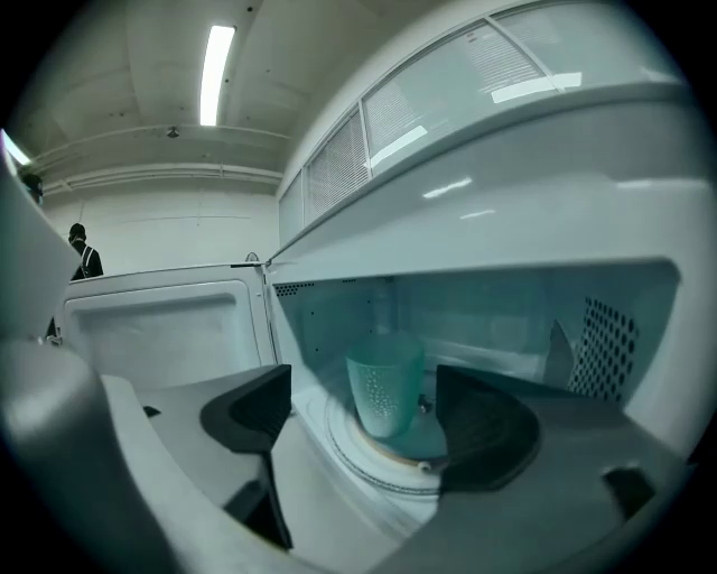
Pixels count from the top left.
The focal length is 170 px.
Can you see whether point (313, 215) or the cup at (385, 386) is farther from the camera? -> Point (313, 215).
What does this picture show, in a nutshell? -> It shows a gripper's open jaws in front of a teal cup inside an open microwave.
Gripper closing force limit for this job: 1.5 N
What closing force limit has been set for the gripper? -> The gripper's closing force limit is 1.5 N.
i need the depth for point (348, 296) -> About 31.7 cm.
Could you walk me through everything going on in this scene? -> A gripper with two dark-tipped jaws is reaching toward an open white microwave, where a translucent teal cup stands on the turntable. The microwave door is swung open to the left. Behind it are pale walls, a ceiling with bright strip lights, and a dark figure at the far left.
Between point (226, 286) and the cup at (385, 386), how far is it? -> About 21.9 cm.
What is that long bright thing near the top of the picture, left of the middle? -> It is a strip light on the ceiling.
